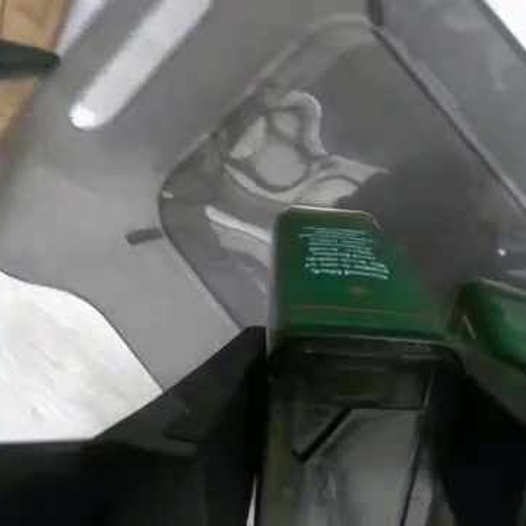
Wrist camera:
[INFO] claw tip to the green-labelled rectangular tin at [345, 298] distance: 2.2 cm
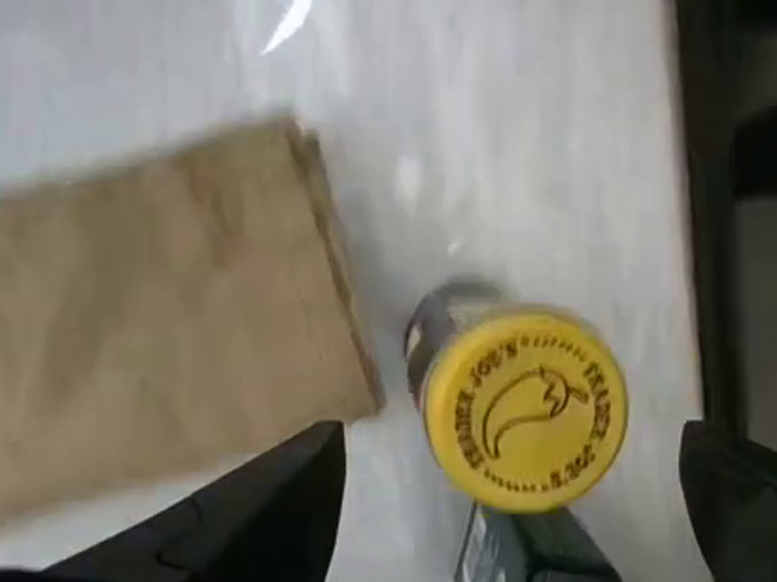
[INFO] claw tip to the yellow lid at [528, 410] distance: 4.5 cm
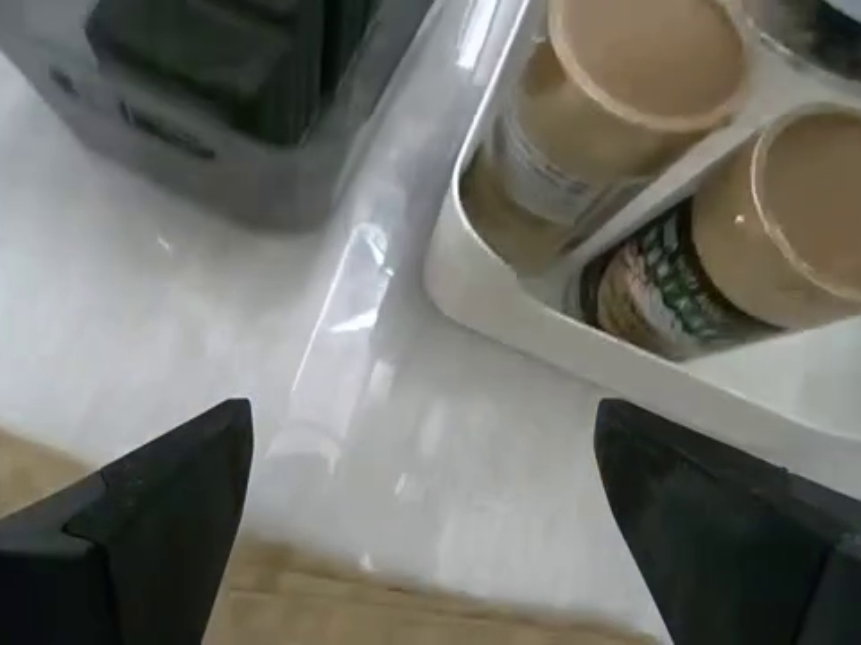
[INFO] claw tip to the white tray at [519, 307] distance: 10.8 cm
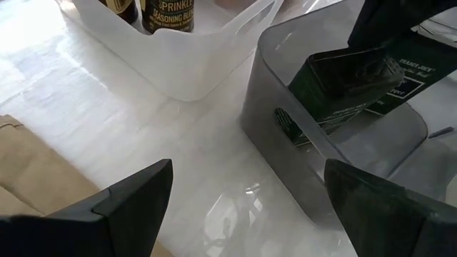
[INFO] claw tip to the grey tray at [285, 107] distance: 4.3 cm
